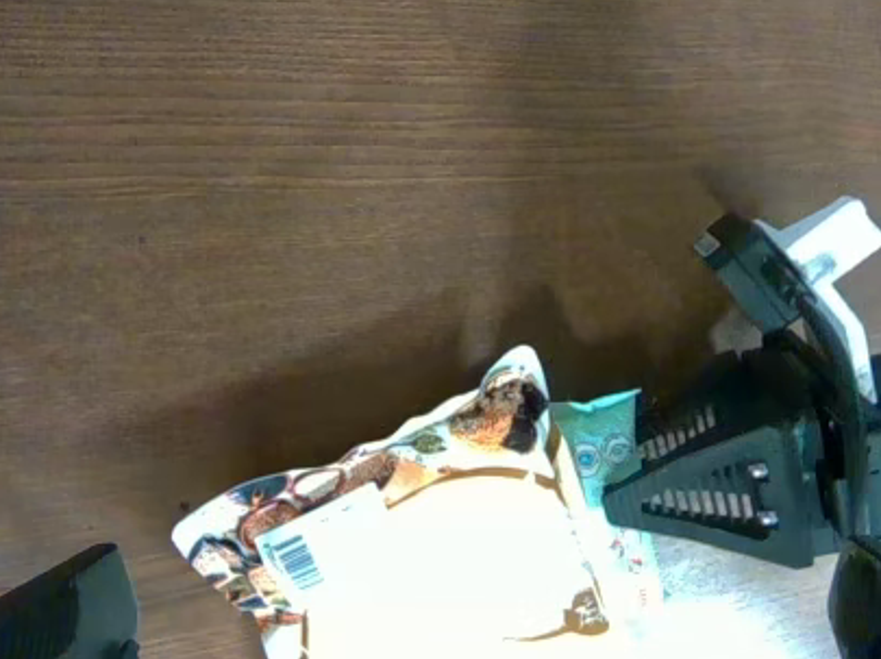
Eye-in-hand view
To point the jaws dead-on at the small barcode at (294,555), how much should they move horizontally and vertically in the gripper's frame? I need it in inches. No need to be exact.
3 inches to the left / 5 inches down.
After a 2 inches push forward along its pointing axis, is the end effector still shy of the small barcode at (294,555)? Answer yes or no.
Yes.
